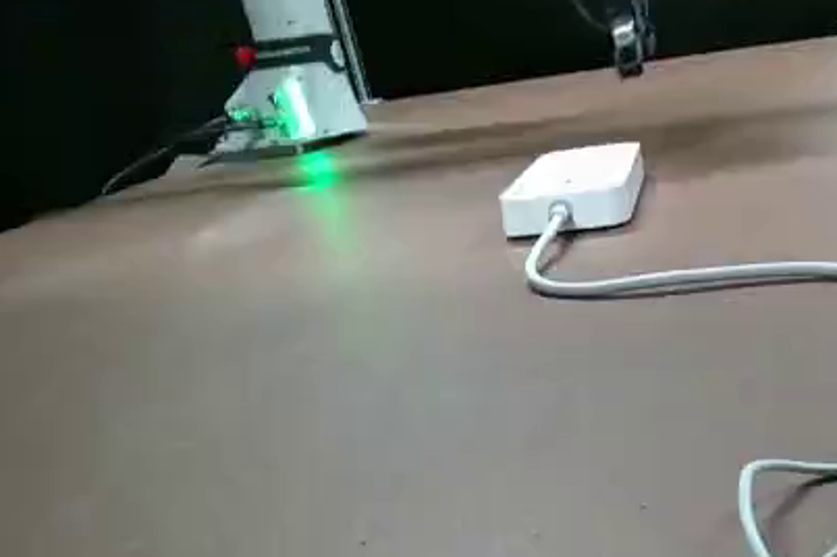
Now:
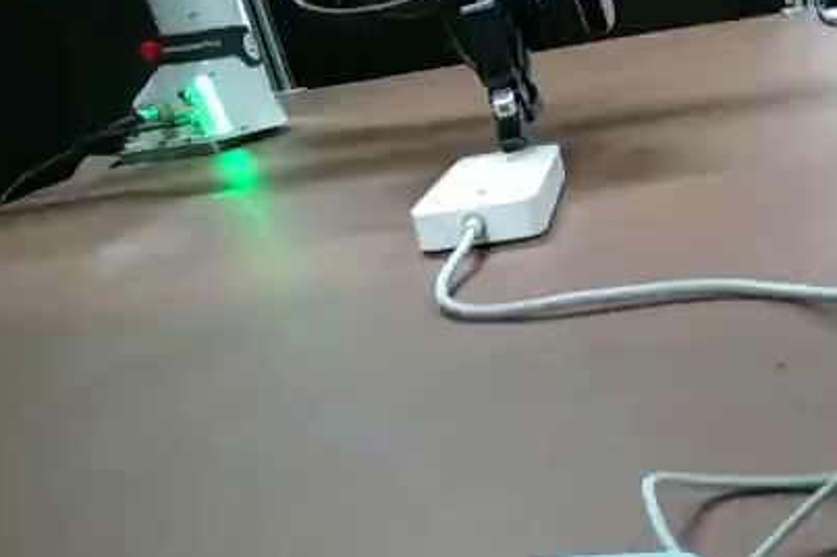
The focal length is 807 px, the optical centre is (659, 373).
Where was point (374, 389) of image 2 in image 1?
[470, 355]
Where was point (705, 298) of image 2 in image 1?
[797, 280]
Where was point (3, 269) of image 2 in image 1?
[107, 250]
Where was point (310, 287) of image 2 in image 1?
[400, 267]
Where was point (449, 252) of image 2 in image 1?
[535, 237]
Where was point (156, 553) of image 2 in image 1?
[265, 493]
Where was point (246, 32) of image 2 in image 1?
[333, 40]
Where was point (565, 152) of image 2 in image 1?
[645, 151]
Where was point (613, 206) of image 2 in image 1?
[696, 200]
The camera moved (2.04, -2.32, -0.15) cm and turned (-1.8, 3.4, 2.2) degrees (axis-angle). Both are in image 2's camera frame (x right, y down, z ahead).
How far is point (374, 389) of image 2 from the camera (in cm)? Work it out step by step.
In image 1: (470, 355)
Lens distortion: small
Without the rotation = (470, 355) rotated by (1.8, -3.4, -2.2) degrees = (417, 337)
Shift in y = 337 - 389 = -52 px
Pixels from centre = 337 - 373 = -36 px
Depth = (focal length * move down - pixels from centre * move ahead) / shift = (807 * (-2.32) - (-36) * (-0.15)) / (-52) = (-1872.24 - 5.4) / (-52) = -1877.64 / (-52) = 36.1 cm
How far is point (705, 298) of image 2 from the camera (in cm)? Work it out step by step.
In image 1: (797, 280)
Lens distortion: small
Without the rotation = (797, 280) rotated by (1.8, -3.4, -2.2) degrees = (745, 251)
Shift in y = 251 - 298 = -47 px
Pixels from centre = 251 - 373 = -122 px
Depth = (focal length * move down - pixels from centre * move ahead) / shift = (807 * (-2.32) - (-122) * (-0.15)) / (-47) = (-1872.24 - 18.3) / (-47) = -1890.54 / (-47) = 40.2 cm
